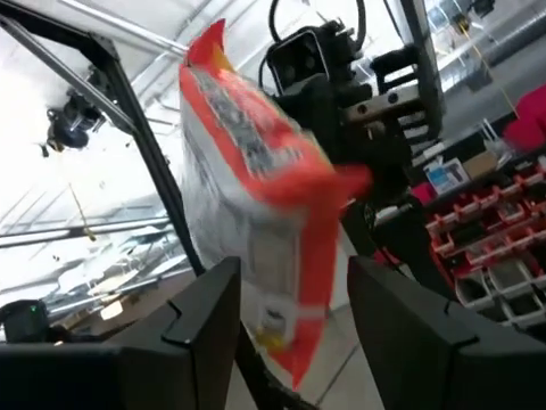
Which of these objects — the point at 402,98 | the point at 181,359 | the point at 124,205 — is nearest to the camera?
the point at 181,359

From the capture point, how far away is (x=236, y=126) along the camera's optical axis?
0.122 m

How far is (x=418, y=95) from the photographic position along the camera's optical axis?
21.6 centimetres

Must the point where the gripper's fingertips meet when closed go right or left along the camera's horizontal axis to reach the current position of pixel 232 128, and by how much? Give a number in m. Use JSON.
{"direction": "left", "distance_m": 0.019}

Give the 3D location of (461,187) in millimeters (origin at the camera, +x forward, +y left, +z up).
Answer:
(1979, -992, 93)

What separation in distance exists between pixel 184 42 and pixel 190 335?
3.089m

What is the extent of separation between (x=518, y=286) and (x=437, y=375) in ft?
7.228

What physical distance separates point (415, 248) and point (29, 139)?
121.17 inches

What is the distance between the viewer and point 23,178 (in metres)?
3.029

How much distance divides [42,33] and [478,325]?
87.3 centimetres

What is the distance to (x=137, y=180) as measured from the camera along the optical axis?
395.1 cm

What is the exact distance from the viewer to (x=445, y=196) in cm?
202.2

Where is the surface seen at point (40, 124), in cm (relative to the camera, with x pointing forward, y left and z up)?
(270.5, 177.4, 61.1)

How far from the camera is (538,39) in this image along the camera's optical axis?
417.9 centimetres

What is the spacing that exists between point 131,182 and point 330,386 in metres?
2.955

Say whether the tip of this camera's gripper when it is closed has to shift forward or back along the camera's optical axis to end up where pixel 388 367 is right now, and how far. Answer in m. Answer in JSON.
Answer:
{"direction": "back", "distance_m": 0.028}

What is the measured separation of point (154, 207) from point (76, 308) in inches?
60.53

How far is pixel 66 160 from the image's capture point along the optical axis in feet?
10.307

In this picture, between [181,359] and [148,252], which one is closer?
[181,359]

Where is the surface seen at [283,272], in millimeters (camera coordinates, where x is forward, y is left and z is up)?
(116, -3, -21)

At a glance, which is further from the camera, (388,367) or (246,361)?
(246,361)

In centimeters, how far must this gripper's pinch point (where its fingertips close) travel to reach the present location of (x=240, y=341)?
63.3

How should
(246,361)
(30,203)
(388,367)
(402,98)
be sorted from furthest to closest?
(30,203) > (246,361) > (402,98) > (388,367)

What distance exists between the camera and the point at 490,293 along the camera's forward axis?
193.9 cm

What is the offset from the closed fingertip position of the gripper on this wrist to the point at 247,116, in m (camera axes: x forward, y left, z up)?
(0.014, 0.015, 0.049)

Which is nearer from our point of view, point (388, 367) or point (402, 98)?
point (388, 367)

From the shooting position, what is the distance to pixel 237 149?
0.118 m
